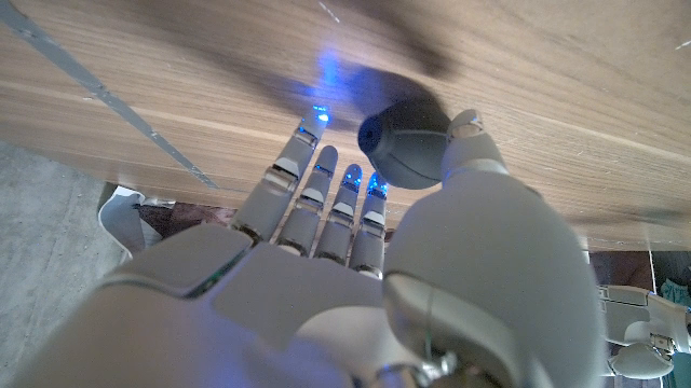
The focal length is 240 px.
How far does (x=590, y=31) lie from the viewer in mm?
104

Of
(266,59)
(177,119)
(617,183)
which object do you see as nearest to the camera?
(266,59)

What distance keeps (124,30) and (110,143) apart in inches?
8.92

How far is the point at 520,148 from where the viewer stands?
206 millimetres

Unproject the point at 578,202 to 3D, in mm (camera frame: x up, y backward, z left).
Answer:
(0, -336, -318)

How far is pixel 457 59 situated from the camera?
0.125 meters

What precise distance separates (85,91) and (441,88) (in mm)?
257

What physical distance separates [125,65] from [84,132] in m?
0.176

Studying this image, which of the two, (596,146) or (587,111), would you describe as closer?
(587,111)

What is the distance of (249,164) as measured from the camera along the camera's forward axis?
30.5cm

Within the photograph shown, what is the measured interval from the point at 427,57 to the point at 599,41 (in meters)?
0.074

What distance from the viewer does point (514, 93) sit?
0.471 ft

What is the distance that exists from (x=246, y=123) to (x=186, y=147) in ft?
0.380

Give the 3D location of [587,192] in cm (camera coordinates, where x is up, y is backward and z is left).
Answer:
(1.1, -29.8, -29.4)

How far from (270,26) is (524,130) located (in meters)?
0.183

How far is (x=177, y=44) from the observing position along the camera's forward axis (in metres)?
0.132

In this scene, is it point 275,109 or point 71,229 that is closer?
point 275,109

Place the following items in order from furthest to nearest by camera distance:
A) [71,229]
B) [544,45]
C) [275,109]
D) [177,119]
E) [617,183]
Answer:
[71,229], [617,183], [177,119], [275,109], [544,45]

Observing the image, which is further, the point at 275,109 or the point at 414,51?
the point at 275,109

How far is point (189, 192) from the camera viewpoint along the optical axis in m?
0.514

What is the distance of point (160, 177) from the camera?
41.1 cm

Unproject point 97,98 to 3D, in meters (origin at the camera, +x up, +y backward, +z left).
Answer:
(0.076, -0.191, 0.199)

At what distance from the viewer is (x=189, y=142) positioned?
25.8cm
